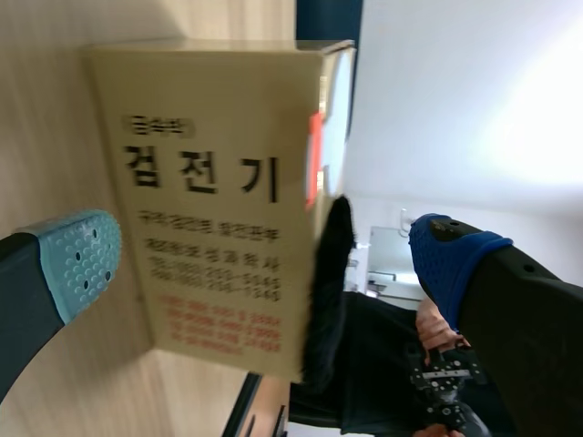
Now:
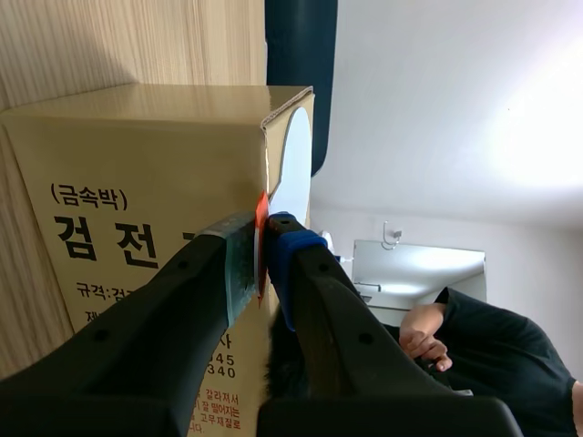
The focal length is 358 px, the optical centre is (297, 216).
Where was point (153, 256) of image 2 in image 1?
[213, 182]
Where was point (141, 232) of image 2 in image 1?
[204, 159]
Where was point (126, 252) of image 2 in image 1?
[188, 179]
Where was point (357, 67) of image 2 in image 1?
[381, 50]
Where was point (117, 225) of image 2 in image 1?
[182, 153]
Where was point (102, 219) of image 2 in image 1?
[168, 148]
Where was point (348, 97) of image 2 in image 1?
[370, 81]
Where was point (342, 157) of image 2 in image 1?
[361, 143]
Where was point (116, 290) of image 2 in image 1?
[175, 217]
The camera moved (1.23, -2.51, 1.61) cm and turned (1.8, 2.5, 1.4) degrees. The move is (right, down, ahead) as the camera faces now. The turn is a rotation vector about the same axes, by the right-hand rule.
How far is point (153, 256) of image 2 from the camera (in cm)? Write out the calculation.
Same point in image 1: (213, 182)
Lens distortion: small
Corrected for the turn = (213, 182) rotated by (-1.8, -2.5, -1.4) degrees = (196, 195)
Disparity in y = 195 - 256 = -61 px
Pixels from centre = 195 - 216 = -21 px
Depth = (focal length × move down - pixels from centre × move ahead) / disparity = (358 × (-2.51) - (-21) × 1.61) / (-61) = (-898.58 - (-33.81)) / (-61) = -864.77 / (-61) = 14.2 cm
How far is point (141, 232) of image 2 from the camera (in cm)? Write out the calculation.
Same point in image 1: (204, 159)
Lens distortion: small
Corrected for the turn = (204, 159) rotated by (-1.8, -2.5, -1.4) degrees = (186, 172)
Disparity in y = 172 - 232 = -60 px
Pixels from centre = 172 - 216 = -44 px
Depth = (focal length × move down - pixels from centre × move ahead) / disparity = (358 × (-2.51) - (-44) × 1.61) / (-60) = (-898.58 - (-70.84)) / (-60) = -827.74 / (-60) = 13.8 cm
